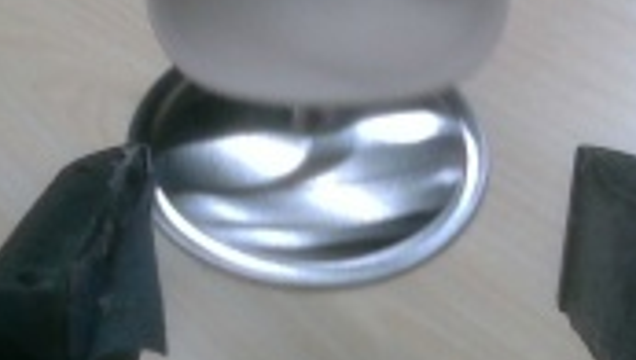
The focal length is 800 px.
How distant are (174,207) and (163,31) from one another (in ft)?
0.429

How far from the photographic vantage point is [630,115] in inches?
14.11

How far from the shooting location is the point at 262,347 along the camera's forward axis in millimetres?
271

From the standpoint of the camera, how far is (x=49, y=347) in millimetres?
68

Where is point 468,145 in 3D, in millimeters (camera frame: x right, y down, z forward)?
(62, -15, 334)

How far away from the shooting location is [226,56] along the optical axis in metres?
0.182

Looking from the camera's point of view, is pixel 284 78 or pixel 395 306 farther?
pixel 395 306

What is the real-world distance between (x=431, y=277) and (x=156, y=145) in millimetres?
121

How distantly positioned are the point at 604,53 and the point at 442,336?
7.28 inches

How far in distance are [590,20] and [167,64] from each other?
21.2 centimetres

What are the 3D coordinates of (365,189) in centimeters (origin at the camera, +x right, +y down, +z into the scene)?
(1.8, 0.3, 31.3)

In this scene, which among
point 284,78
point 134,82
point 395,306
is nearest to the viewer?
point 284,78

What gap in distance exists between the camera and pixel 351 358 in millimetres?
271

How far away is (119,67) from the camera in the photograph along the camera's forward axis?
0.357m

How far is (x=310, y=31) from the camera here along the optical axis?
7.25 inches

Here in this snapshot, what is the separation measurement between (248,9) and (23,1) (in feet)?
0.801

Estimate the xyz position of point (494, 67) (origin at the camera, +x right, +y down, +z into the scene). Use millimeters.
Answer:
(82, -52, 373)

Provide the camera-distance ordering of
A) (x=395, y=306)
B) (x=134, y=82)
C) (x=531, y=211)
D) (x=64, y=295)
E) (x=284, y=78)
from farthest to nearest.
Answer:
1. (x=134, y=82)
2. (x=531, y=211)
3. (x=395, y=306)
4. (x=284, y=78)
5. (x=64, y=295)

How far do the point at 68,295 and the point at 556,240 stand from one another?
0.267 meters

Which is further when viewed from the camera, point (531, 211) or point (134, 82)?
point (134, 82)

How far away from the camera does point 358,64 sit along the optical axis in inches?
7.22

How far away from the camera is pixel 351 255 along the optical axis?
0.966ft
